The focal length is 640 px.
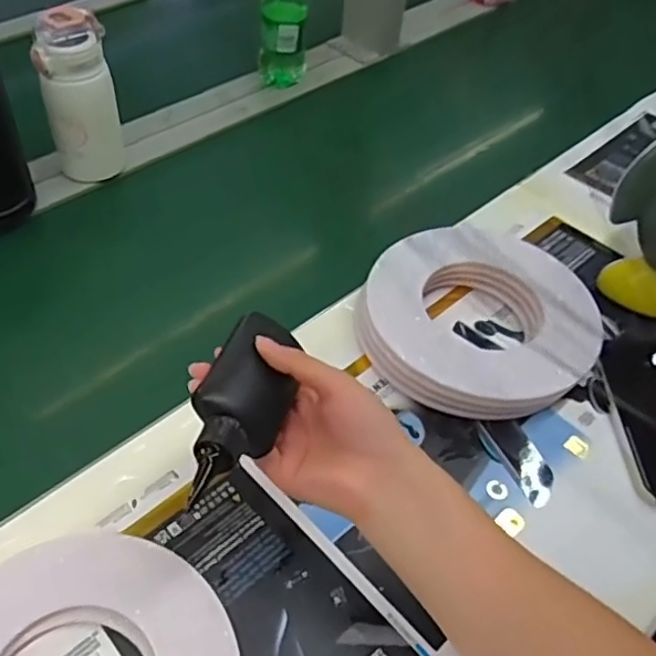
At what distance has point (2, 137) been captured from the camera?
0.589m

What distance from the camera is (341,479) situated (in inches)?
14.90

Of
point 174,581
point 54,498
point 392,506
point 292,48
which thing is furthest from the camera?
point 292,48

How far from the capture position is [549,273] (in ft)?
1.976

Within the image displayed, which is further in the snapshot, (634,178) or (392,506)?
(634,178)

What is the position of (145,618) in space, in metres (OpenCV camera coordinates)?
(-0.114, 0.182, 0.390)

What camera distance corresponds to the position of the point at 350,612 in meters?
0.426

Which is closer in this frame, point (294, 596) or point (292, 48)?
point (294, 596)

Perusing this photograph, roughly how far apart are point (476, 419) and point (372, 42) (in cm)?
64.5

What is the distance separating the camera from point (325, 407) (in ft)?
1.266

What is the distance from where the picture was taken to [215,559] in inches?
17.28

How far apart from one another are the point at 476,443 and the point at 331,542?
0.145 meters

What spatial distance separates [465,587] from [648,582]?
0.170 metres

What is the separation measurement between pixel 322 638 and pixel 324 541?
6.5cm

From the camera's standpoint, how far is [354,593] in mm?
435

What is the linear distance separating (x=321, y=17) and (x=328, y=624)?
1250 mm

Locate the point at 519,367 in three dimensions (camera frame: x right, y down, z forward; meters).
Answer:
(0.168, 0.036, 0.590)

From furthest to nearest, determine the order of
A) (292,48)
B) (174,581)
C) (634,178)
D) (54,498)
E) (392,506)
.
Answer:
(292,48), (634,178), (54,498), (174,581), (392,506)

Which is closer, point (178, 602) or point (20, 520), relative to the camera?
point (178, 602)

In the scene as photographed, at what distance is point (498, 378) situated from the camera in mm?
586

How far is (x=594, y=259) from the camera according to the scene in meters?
0.684

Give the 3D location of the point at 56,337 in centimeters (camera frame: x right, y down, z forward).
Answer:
(-44.7, 1.7, 102.4)

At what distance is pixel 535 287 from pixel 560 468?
167mm
